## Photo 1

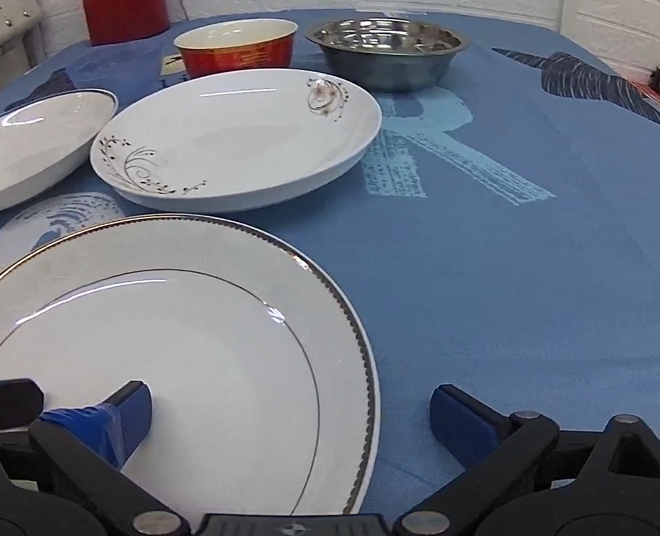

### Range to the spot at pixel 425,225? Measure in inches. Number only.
9.3

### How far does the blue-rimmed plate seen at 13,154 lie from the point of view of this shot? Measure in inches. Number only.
12.3

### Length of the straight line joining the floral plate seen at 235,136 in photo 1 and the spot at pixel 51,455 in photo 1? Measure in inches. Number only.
10.7

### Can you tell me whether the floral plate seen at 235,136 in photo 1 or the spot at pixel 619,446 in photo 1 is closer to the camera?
spot at pixel 619,446 in photo 1

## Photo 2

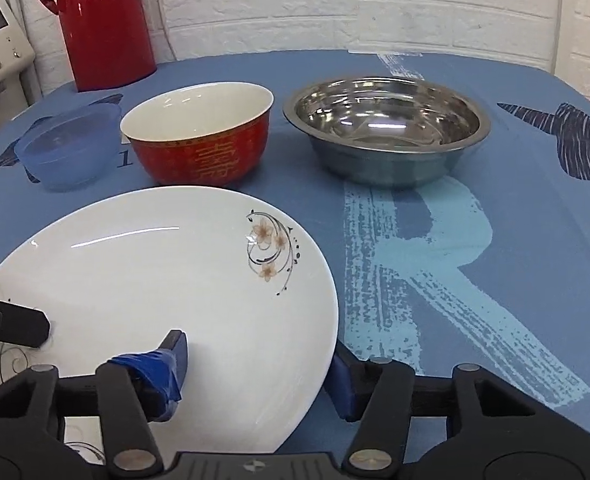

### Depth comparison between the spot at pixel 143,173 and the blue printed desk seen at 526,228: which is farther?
spot at pixel 143,173

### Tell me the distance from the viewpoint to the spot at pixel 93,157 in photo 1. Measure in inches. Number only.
9.4

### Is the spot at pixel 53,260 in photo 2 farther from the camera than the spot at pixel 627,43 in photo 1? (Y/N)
N.

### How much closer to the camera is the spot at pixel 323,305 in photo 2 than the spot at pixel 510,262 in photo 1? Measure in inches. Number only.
2.9

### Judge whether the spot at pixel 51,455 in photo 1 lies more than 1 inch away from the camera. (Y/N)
Y.

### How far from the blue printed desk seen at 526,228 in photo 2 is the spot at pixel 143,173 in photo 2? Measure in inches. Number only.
11.3

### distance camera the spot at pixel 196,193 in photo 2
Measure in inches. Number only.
7.3

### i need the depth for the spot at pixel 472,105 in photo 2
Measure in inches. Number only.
10.7

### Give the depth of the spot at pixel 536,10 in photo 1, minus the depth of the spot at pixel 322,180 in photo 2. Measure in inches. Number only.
14.9

